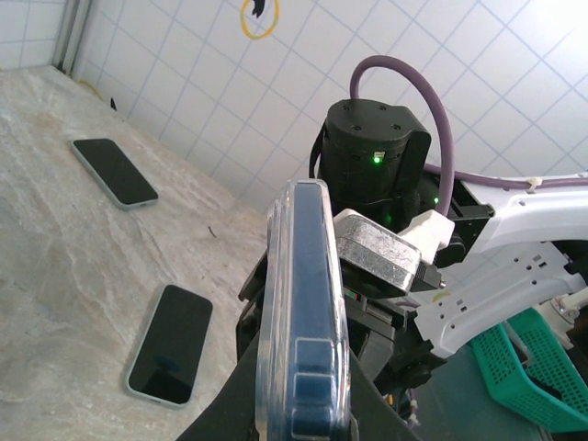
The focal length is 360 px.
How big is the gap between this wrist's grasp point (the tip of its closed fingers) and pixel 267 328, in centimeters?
2.6

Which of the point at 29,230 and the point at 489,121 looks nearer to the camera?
the point at 29,230

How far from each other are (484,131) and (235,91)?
480 millimetres

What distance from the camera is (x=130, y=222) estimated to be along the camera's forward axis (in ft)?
1.730

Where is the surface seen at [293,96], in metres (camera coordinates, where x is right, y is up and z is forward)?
(0.001, 0.242, 0.694)

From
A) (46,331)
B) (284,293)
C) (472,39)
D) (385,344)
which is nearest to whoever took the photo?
(284,293)

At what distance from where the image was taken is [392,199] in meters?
0.265

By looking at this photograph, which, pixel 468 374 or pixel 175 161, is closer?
pixel 175 161

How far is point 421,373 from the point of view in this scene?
0.485m

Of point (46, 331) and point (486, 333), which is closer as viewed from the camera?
point (46, 331)

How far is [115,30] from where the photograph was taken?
0.692 metres

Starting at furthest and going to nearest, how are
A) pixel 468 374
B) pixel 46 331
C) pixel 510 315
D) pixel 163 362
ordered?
pixel 468 374 > pixel 510 315 > pixel 163 362 > pixel 46 331

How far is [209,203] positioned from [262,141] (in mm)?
178

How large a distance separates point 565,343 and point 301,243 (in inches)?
58.77

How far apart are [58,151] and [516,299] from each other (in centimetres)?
66.4

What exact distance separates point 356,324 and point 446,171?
121 mm

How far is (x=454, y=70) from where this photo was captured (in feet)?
2.053

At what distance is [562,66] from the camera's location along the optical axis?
595 mm

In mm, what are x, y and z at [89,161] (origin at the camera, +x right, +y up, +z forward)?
(-312, 94, 548)

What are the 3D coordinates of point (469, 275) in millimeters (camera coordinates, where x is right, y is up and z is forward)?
(384, -115, 781)

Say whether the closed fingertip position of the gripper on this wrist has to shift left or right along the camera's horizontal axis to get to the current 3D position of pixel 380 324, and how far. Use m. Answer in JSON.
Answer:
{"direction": "right", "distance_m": 0.052}

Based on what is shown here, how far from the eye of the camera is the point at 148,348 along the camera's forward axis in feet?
1.321

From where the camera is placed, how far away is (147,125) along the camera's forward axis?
0.775m

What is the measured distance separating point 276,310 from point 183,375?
0.386 metres

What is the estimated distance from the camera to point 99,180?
0.538 meters

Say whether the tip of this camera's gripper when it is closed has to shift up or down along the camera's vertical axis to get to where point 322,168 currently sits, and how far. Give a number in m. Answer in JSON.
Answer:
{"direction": "up", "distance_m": 0.070}

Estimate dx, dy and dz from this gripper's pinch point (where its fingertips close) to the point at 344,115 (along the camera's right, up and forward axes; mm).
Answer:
(34, 105, 146)
